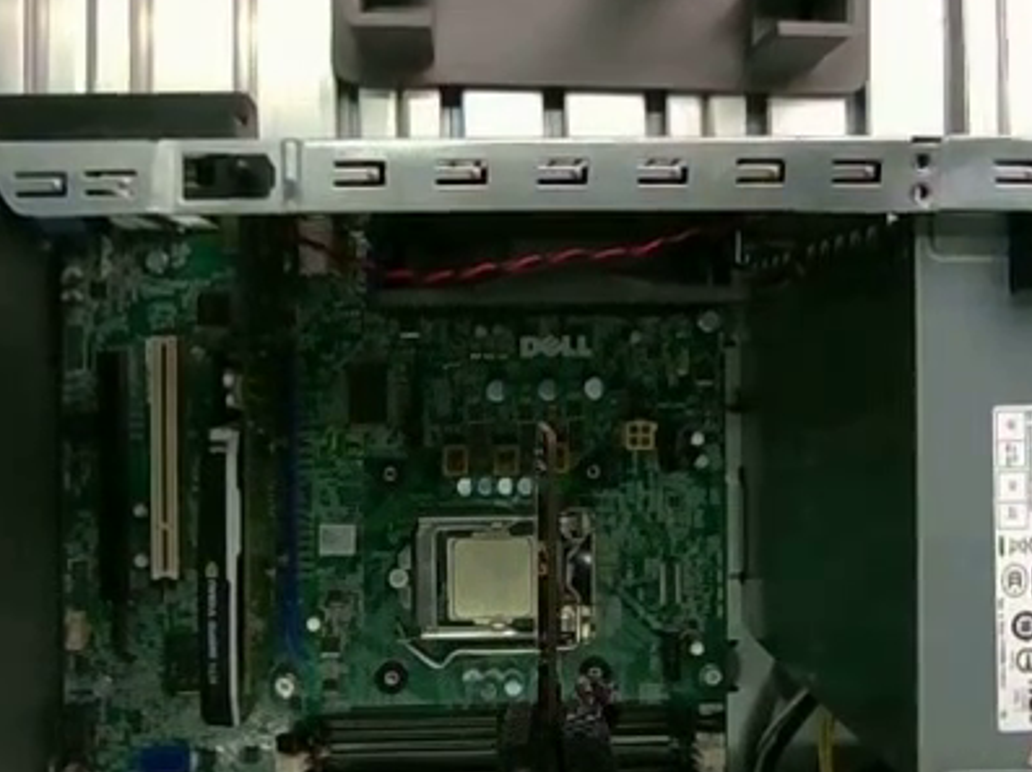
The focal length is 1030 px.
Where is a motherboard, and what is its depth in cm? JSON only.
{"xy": [302, 474], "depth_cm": 37.6}
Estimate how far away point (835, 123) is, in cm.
40.1
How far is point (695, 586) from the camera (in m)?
0.382
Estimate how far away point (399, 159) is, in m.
0.223
